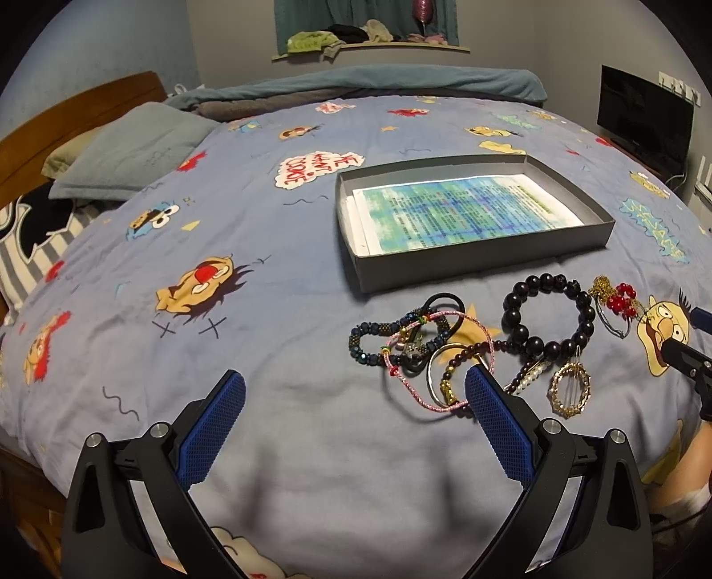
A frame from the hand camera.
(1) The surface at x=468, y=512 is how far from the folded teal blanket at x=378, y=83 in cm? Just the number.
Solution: 131.1
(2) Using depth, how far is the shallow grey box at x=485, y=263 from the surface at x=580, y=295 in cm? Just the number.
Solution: 9.3
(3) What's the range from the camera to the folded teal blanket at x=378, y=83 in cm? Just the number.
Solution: 91.9
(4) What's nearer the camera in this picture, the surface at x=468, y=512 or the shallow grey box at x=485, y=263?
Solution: surface at x=468, y=512
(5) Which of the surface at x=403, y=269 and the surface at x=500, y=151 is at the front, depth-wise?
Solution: surface at x=403, y=269
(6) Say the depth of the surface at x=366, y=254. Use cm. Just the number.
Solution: 25.3
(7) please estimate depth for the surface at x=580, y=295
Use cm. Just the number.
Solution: 17.6
